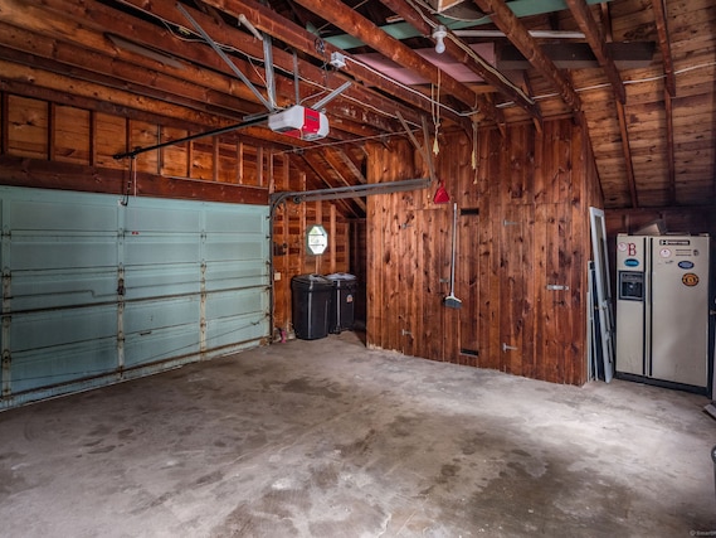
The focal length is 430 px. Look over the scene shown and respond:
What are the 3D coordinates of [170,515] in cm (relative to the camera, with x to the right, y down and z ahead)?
(-102, 135, 233)

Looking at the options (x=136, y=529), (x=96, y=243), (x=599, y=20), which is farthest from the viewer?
(x=96, y=243)

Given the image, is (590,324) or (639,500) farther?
(590,324)

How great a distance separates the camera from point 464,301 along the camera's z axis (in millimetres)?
5213

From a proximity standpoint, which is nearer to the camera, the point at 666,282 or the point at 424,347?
the point at 666,282

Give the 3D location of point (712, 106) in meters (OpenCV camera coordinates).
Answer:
(3.05, -1.40, 3.73)

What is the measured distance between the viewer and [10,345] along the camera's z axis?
12.8ft

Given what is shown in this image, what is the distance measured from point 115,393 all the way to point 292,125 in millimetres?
3273

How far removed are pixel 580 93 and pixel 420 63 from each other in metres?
1.81

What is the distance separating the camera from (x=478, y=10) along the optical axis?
2.64m

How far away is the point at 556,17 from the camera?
314 centimetres

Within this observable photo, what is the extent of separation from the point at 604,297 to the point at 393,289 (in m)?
2.51

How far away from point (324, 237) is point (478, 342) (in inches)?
129

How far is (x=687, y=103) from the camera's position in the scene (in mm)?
3797

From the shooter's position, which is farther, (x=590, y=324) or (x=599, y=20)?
(x=590, y=324)

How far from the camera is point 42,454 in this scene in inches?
118

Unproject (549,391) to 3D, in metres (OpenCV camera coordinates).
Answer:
(1.93, 1.24, 4.36)

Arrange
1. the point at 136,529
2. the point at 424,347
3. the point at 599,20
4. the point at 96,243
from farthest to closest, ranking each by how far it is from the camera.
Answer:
1. the point at 424,347
2. the point at 96,243
3. the point at 599,20
4. the point at 136,529

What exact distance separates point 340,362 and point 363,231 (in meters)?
3.20

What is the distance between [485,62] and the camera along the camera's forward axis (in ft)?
10.4

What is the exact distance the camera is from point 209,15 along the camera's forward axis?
110 inches

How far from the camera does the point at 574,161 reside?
14.7 ft

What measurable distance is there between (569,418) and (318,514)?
7.86 ft
